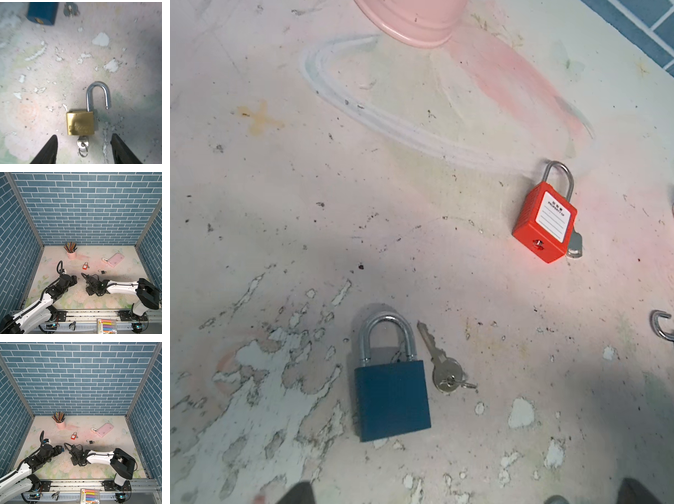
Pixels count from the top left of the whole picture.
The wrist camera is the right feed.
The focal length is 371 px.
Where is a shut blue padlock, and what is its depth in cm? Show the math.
Location: (391, 397)
Edges: (353, 378), (424, 370)
Size in the image = sqrt((424 - 353)^2 + (378 - 370)^2) = 71 px
Physical size: about 3.8 cm
Depth = focal length * physical size / size in the image = 371 * 3.8 / 71 = 19.9 cm
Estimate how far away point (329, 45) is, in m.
0.254
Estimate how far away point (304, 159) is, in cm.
22.1
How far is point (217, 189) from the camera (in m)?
0.194
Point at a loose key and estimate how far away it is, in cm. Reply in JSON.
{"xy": [441, 366], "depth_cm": 22.6}
